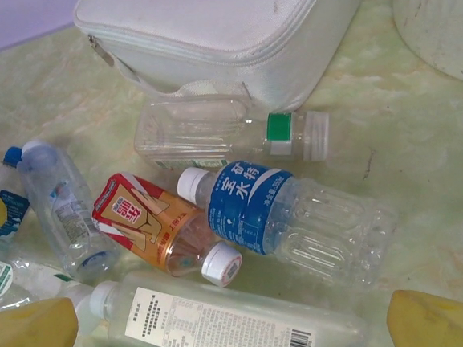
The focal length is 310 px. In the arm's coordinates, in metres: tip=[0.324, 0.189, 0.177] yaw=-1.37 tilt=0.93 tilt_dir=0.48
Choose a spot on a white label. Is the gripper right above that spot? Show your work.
White label: at (243, 345)
Where the gripper would land: (295, 321)
Error right in the picture ~ -0.032 m
Error up in the picture ~ -0.013 m
Picture right, in the arm's axes = (cos(yaw), sin(yaw)) = (cos(-1.37), sin(-1.37)) = (0.199, -0.980)
Picture up, in the arm's axes = (-sin(yaw), cos(yaw)) = (0.980, 0.199)
Move = error right * picture right + error up * picture up = -0.032 * (0.199, -0.980) + (-0.013) * (0.980, 0.199) = (-0.019, 0.029) m
Target = tip + move = (0.324, 0.189) + (-0.019, 0.029) = (0.305, 0.218) m
Distance to move = sqrt((-0.019)**2 + 0.029**2) = 0.035 m
Lined up (within 0.02 m)? 0.035 >= 0.02, so no
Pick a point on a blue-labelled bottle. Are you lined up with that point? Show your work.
Blue-labelled bottle: at (331, 231)
Where the gripper would land: (295, 321)
Error right in the picture ~ 0.027 m
Error up in the picture ~ 0.050 m
Picture right, in the arm's axes = (cos(yaw), sin(yaw)) = (cos(-1.37), sin(-1.37)) = (0.199, -0.980)
Picture up, in the arm's axes = (-sin(yaw), cos(yaw)) = (0.980, 0.199)
Move = error right * picture right + error up * picture up = 0.027 * (0.199, -0.980) + 0.050 * (0.980, 0.199) = (0.054, -0.017) m
Target = tip + move = (0.324, 0.189) + (0.054, -0.017) = (0.378, 0.172) m
Distance to move = sqrt(0.054**2 + (-0.017)**2) = 0.057 m
Lined up (within 0.02 m)? 0.057 >= 0.02, so no
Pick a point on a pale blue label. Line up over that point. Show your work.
Pale blue label: at (247, 187)
Where the gripper would land: (295, 321)
Error right in the picture ~ -0.022 m
Error up in the picture ~ 0.086 m
Picture right, in the arm's axes = (cos(yaw), sin(yaw)) = (cos(-1.37), sin(-1.37)) = (0.199, -0.980)
Picture up, in the arm's axes = (-sin(yaw), cos(yaw)) = (0.980, 0.199)
Move = error right * picture right + error up * picture up = -0.022 * (0.199, -0.980) + 0.086 * (0.980, 0.199) = (0.080, 0.039) m
Target = tip + move = (0.324, 0.189) + (0.080, 0.039) = (0.404, 0.228) m
Distance to move = sqrt(0.080**2 + 0.039**2) = 0.089 m
Already lined up (within 0.02 m)? 0.089 >= 0.02, so no
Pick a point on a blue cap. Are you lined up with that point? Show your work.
Blue cap: at (13, 155)
Where the gripper would land: (295, 321)
Error right in the picture ~ -0.310 m
Error up in the picture ~ 0.189 m
Picture right, in the arm's axes = (cos(yaw), sin(yaw)) = (cos(-1.37), sin(-1.37)) = (0.199, -0.980)
Picture up, in the arm's axes = (-sin(yaw), cos(yaw)) = (0.980, 0.199)
Move = error right * picture right + error up * picture up = -0.310 * (0.199, -0.980) + 0.189 * (0.980, 0.199) = (0.124, 0.341) m
Target = tip + move = (0.324, 0.189) + (0.124, 0.341) = (0.448, 0.530) m
Distance to move = sqrt(0.124**2 + 0.341**2) = 0.363 m
Lined up (within 0.02 m)? 0.363 >= 0.02, so no
